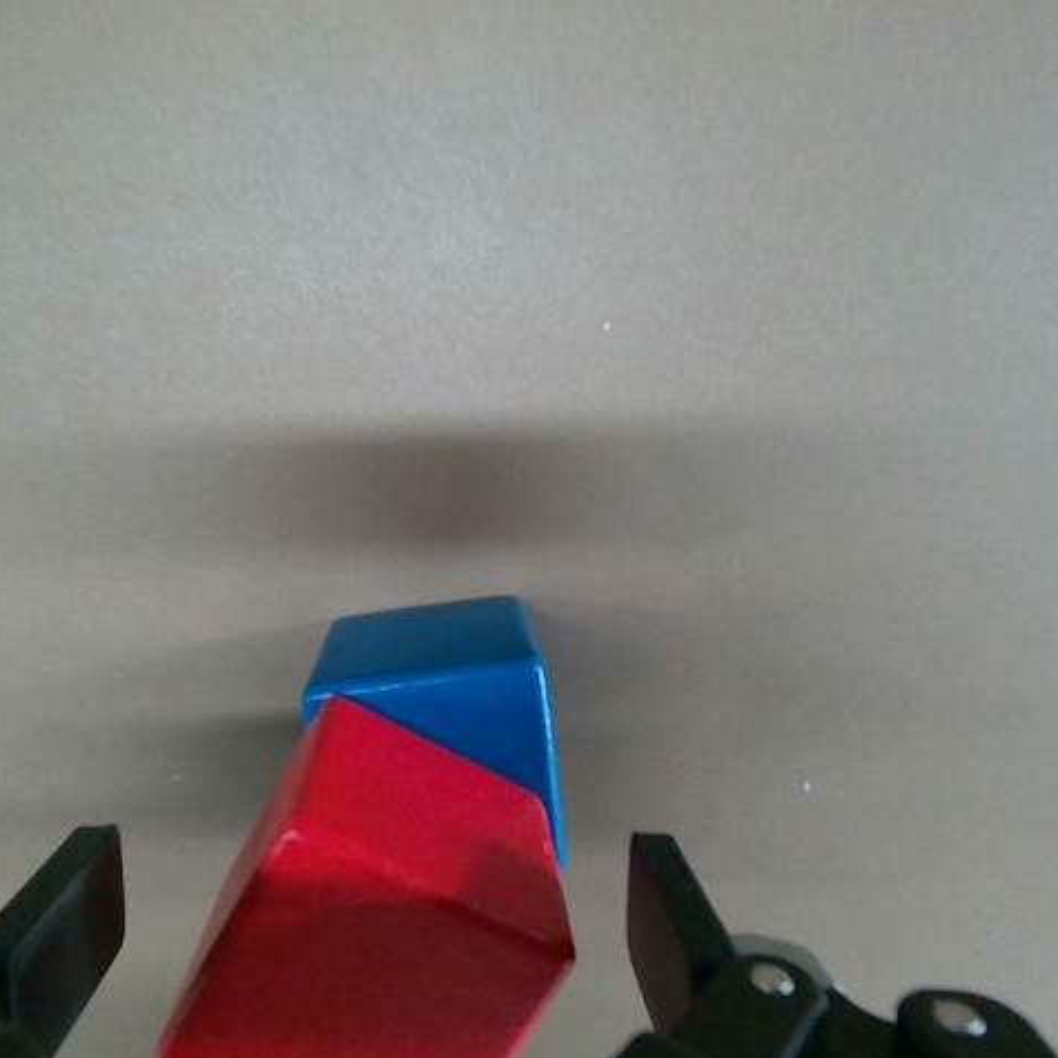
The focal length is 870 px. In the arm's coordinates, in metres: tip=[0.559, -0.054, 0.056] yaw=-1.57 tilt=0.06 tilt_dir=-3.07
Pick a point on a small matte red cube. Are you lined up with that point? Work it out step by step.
Small matte red cube: at (373, 914)
Going straight down, the gripper lands at: (383, 851)
Gap right in the image ~ 0.000 m
Gap up in the image ~ 0.009 m, after correcting for the viewing angle (in raw pixels, the point is below the landing spot)
Image right, in the arm's axes = (cos(yaw), sin(yaw)) = (cos(-1.57), sin(-1.57)) = (0.001, -1.000)
Image up, in the arm's axes = (-sin(yaw), cos(yaw)) = (1.000, 0.001)
Move = gap right * image right + gap up * image up = 0.000 * (0.001, -1.000) + 0.009 * (1.000, 0.001) = (0.009, 0.000) m
Target = tip + move = (0.559, -0.054) + (0.009, 0.000) = (0.568, -0.054) m
Distance to move = sqrt(0.009**2 + 0.000**2) = 0.009 m
Lined up (within 0.02 m)? 0.009 < 0.02, so yes
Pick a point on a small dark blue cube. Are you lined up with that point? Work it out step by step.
Small dark blue cube: at (459, 678)
Going straight down, the gripper lands at: (383, 851)
Gap right in the image ~ 0.015 m
Gap up in the image ~ 0.030 m
Image right, in the arm's axes = (cos(yaw), sin(yaw)) = (cos(-1.57), sin(-1.57)) = (0.001, -1.000)
Image up, in the arm's axes = (-sin(yaw), cos(yaw)) = (1.000, 0.001)
Move = gap right * image right + gap up * image up = 0.015 * (0.001, -1.000) + 0.030 * (1.000, 0.001) = (0.030, -0.015) m
Target = tip + move = (0.559, -0.054) + (0.030, -0.015) = (0.589, -0.069) m
Distance to move = sqrt(0.030**2 + (-0.015)**2) = 0.034 m
Lined up (within 0.02 m)? 0.034 >= 0.02, so no
